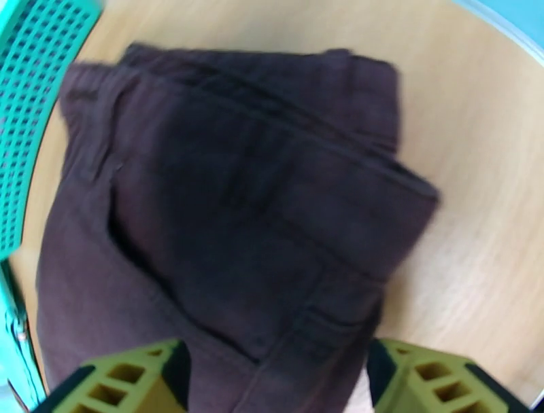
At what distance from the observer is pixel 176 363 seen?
7.6 cm

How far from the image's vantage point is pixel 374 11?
10.9 cm

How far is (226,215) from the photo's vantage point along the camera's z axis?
11.5 cm

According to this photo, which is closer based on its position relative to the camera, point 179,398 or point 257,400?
point 179,398

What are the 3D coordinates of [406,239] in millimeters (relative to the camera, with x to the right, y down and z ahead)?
(46, 9, 97)

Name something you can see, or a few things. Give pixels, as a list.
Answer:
- green plastic mesh basket (28, 102)

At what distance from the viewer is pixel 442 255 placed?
0.348ft

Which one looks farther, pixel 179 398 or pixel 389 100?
pixel 389 100

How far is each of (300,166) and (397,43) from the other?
0.08 meters

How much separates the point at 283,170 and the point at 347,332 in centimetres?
6.8

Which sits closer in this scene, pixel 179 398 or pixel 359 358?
pixel 179 398

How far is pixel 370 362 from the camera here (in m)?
0.09

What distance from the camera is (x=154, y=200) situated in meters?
0.12

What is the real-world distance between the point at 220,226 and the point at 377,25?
0.12 m

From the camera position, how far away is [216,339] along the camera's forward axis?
0.12m

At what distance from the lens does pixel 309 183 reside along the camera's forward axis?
0.11m

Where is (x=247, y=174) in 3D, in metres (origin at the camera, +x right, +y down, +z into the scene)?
(-0.013, -0.016, 0.111)

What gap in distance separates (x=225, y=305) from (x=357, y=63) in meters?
0.11
